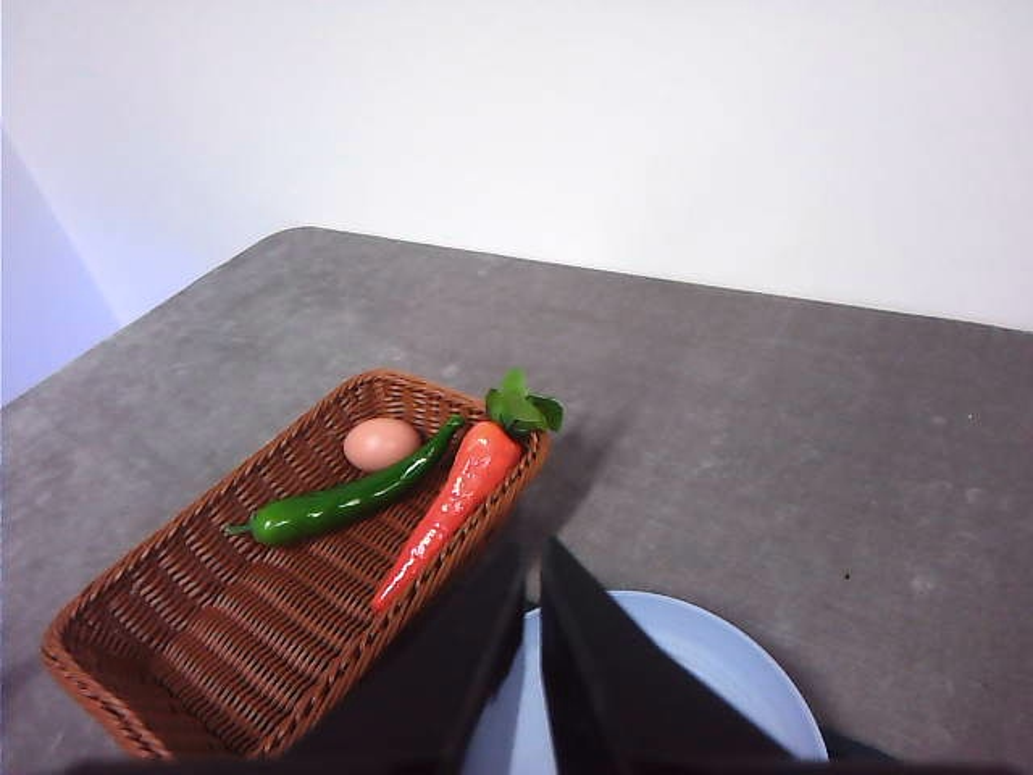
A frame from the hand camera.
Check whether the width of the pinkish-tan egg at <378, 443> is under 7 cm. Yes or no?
Yes
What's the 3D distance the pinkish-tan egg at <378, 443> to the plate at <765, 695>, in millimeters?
303 mm
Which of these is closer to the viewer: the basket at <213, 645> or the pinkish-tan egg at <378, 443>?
The basket
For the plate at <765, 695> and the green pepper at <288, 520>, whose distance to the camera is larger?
The green pepper
